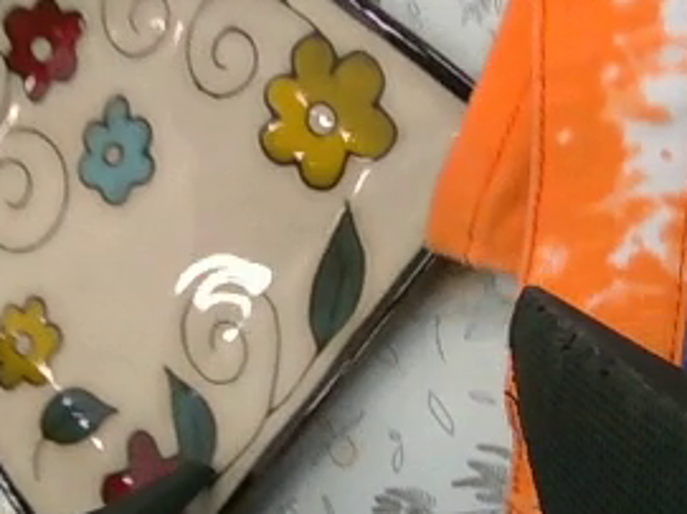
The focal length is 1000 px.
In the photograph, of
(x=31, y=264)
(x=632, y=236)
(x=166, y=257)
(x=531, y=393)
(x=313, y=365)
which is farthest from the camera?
(x=31, y=264)

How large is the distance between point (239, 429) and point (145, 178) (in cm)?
9.6

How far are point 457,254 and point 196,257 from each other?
113 millimetres

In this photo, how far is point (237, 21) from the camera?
0.339 m

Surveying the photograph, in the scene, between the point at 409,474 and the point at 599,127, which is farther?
the point at 409,474

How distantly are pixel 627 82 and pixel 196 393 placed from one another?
17.8 cm

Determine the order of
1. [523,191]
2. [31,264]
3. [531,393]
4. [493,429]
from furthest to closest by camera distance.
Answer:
1. [31,264]
2. [493,429]
3. [523,191]
4. [531,393]

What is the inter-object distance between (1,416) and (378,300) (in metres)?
0.169

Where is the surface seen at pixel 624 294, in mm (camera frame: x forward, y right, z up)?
(225, 61, -8)

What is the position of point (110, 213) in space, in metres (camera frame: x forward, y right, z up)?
(0.361, -0.086, 0.016)

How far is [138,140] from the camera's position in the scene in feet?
1.174

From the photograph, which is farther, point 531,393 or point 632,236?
point 632,236

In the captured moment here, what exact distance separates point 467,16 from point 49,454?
0.217 m

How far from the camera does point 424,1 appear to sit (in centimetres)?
30.9

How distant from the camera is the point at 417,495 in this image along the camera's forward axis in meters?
0.300

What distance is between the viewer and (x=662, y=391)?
0.346 feet

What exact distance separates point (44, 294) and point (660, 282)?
238 millimetres

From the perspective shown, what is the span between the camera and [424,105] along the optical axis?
30.5cm

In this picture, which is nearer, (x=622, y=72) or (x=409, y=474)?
(x=622, y=72)

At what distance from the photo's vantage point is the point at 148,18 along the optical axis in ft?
1.173

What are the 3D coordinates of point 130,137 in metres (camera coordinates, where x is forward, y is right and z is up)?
(0.359, -0.078, 0.044)

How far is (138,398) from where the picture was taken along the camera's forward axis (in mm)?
349

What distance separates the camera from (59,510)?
1.188 feet
